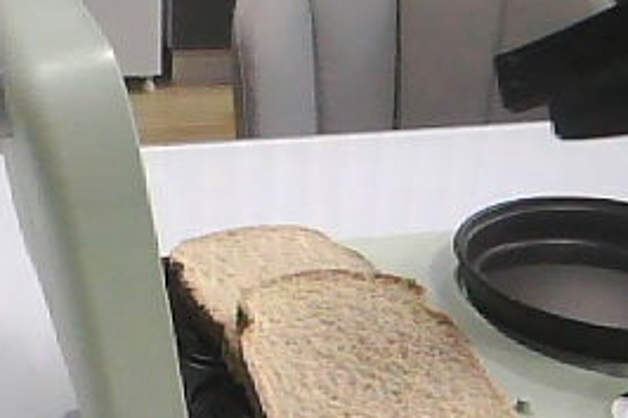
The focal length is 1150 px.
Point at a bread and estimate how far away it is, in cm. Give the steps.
Pixel: (381, 407)
Endpoints: (254, 399), (483, 366)
Apparent size = √((483 - 254)² + (399 - 366)²) = 231 px
Actual size ≈ 10.4 cm
Depth = focal length × actual size / apparent size = 1150 × 10.4 / 231 = 51.8 cm
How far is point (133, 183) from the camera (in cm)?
33.1
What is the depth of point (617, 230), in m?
0.682
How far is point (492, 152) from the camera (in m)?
0.979
